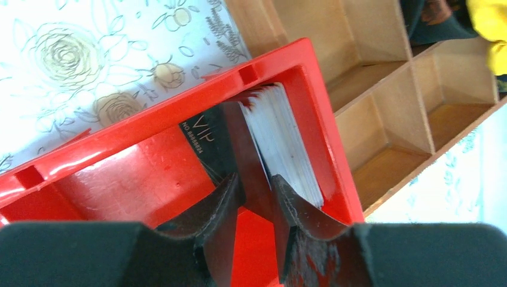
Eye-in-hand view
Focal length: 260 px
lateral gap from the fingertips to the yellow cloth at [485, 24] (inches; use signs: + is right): 6
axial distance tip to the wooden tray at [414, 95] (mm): 74
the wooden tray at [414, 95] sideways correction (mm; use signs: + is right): 122
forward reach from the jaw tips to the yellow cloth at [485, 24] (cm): 8
